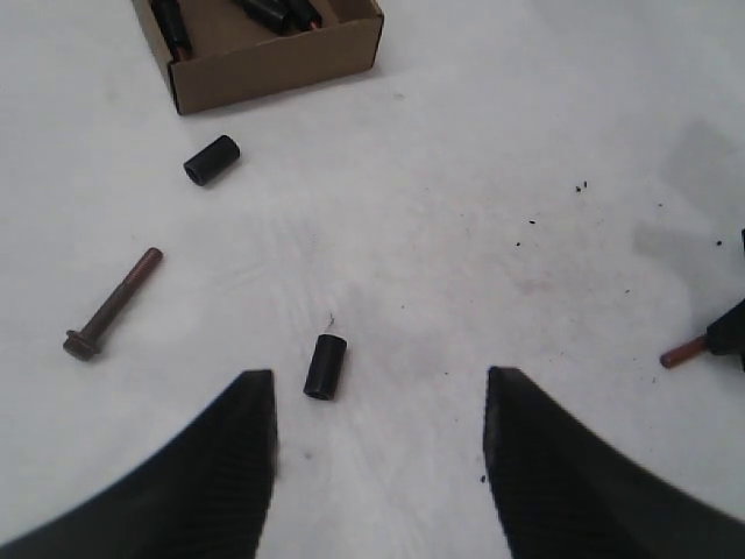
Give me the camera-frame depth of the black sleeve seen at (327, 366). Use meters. 0.318
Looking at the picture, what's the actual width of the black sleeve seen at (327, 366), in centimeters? 1.8
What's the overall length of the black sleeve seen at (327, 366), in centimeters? 3.6
